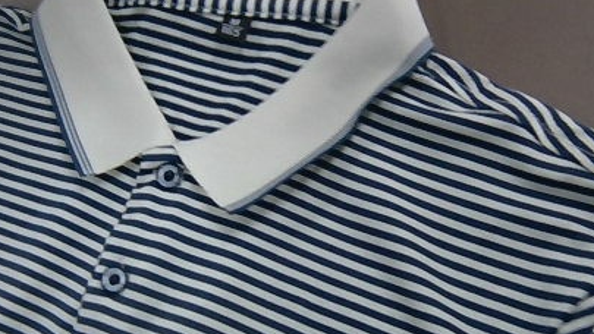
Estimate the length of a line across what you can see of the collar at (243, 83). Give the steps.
Physical size ≈ 15.0 cm
Endpoints: (45, 70), (379, 92)
Size in pixels = √((379 − 45)² + (92 − 70)²) = 335 px
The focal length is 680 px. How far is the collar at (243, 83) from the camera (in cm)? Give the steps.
Distance from the camera = focal length × physical size / size in pixels = 680 × 15.0 / 335 = 30.4 cm
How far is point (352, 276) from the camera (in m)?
0.262
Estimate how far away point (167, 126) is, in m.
0.290
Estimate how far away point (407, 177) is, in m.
0.268
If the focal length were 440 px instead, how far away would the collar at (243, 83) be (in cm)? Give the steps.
Distance from the camera = focal length × physical size / size in pixels = 440 × 15.0 / 335 = 19.7 cm
